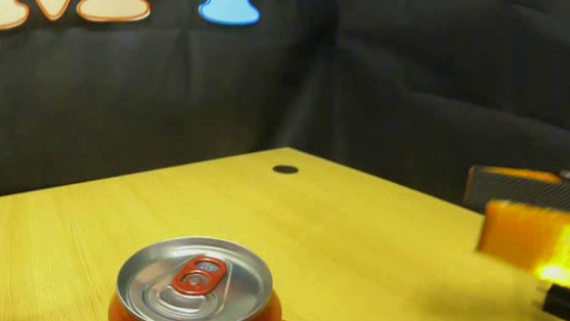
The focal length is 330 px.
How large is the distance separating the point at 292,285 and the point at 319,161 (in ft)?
1.748

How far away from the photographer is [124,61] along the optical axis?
538 mm

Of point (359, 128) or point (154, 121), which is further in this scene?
point (359, 128)

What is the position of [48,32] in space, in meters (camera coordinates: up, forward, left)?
(0.265, 0.413, 0.381)

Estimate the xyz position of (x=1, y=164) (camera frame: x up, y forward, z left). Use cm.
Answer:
(0.2, 40.8, 47.9)

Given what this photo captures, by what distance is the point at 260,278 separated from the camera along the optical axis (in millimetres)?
108

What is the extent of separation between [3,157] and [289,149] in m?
0.700

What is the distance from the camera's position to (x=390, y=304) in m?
0.296

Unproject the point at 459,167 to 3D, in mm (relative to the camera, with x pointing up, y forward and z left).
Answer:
(-11, 802, -481)

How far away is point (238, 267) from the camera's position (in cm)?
11.2

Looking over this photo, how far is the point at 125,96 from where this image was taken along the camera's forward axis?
55.7 cm

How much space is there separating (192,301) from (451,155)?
34.07 inches

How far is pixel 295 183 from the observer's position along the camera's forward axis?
644 mm

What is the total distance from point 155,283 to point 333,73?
0.902 meters

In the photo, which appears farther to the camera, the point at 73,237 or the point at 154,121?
the point at 154,121

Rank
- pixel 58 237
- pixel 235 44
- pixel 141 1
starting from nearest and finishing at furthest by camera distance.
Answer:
pixel 58 237 < pixel 141 1 < pixel 235 44

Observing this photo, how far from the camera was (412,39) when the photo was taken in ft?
2.560

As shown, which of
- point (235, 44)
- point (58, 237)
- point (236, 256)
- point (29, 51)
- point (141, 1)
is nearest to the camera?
point (236, 256)

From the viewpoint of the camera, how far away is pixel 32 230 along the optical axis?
0.336 m

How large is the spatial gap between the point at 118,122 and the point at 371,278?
1.726 ft

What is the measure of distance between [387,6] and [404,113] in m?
0.334

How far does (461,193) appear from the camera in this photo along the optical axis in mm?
813
